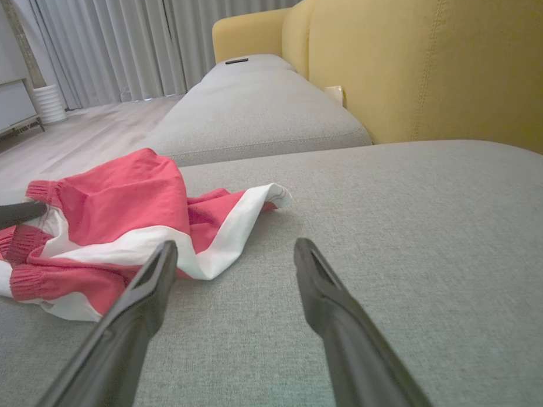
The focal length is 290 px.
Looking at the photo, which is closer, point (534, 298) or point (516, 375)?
point (516, 375)

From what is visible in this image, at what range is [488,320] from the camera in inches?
7.26

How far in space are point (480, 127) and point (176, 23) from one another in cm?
366.7

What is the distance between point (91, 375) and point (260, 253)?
0.184 meters

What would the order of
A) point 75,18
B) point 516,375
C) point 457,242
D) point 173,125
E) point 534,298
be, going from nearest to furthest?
point 516,375 → point 534,298 → point 457,242 → point 173,125 → point 75,18

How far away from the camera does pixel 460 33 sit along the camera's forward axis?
1.661 ft

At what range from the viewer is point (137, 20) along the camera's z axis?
324.1 centimetres

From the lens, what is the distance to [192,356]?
16.4 cm

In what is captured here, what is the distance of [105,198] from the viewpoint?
21.3 cm

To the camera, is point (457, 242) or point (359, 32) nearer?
point (457, 242)

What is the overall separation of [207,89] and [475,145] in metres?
0.965

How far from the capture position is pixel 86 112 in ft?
10.694

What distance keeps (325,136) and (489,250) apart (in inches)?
17.80

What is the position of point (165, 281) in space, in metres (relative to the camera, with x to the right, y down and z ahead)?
(-0.034, 0.025, 0.088)

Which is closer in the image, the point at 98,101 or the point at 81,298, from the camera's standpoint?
the point at 81,298

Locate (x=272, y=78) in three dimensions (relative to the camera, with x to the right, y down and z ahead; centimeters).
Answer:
(0.0, -50.4, 121.1)

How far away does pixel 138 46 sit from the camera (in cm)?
335.8

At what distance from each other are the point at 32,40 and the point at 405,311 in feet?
14.520

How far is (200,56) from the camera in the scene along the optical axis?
3.513 m

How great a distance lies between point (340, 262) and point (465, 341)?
87 mm

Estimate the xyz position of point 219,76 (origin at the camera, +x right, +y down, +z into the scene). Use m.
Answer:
(-0.261, -0.629, 1.452)

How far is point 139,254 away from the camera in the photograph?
0.178m

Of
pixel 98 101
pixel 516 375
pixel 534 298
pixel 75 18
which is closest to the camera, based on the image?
pixel 516 375
